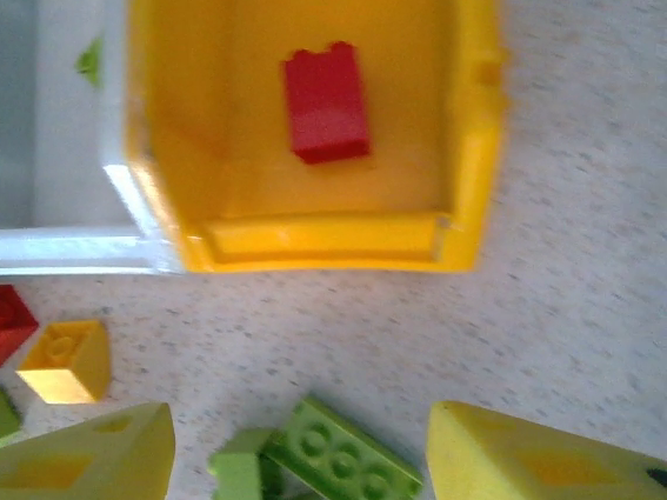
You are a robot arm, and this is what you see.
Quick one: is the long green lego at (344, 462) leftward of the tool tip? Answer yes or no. no
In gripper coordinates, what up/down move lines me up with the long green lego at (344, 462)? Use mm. 100 mm down
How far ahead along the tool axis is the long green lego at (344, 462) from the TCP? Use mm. approx. 74 mm
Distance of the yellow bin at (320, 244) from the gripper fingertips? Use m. approx. 0.097 m
